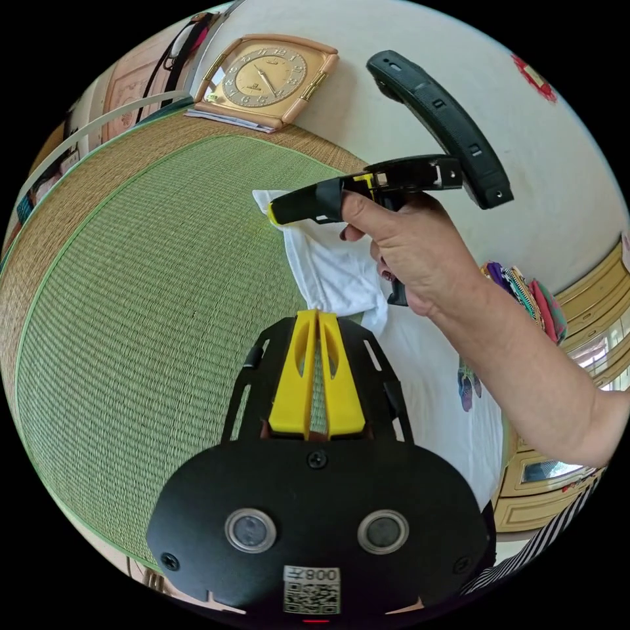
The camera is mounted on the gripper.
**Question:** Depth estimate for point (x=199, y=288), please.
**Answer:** That's 140mm.

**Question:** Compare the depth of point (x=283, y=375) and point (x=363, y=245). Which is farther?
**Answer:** I'd go with point (x=363, y=245).

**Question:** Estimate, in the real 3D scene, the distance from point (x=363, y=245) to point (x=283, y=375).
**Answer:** I'd say 242mm.

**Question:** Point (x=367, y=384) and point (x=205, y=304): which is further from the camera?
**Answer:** My answer is point (x=205, y=304).

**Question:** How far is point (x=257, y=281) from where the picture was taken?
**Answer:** Its depth is about 166mm.

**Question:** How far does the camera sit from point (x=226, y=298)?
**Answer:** The depth is 148mm.

